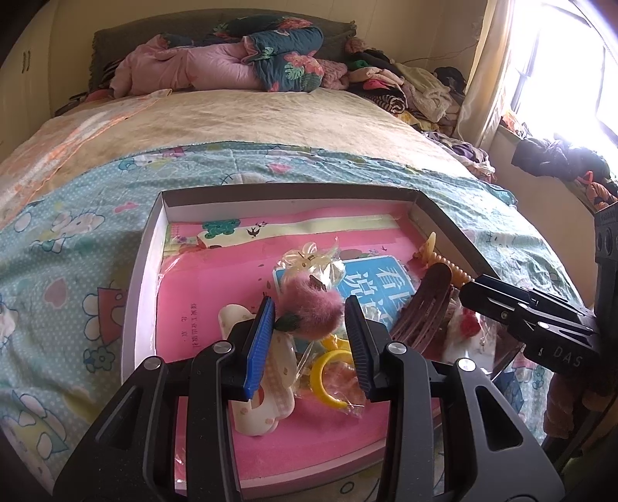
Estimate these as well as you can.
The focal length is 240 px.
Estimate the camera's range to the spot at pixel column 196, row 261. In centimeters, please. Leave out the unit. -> 18.0
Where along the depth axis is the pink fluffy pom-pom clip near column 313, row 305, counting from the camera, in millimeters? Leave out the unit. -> 116
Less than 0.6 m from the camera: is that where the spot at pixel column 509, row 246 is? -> yes
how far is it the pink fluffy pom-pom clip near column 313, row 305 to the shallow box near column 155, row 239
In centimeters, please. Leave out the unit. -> 13.7
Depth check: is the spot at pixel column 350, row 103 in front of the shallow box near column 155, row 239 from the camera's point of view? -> no
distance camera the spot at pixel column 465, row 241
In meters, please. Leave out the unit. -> 0.221
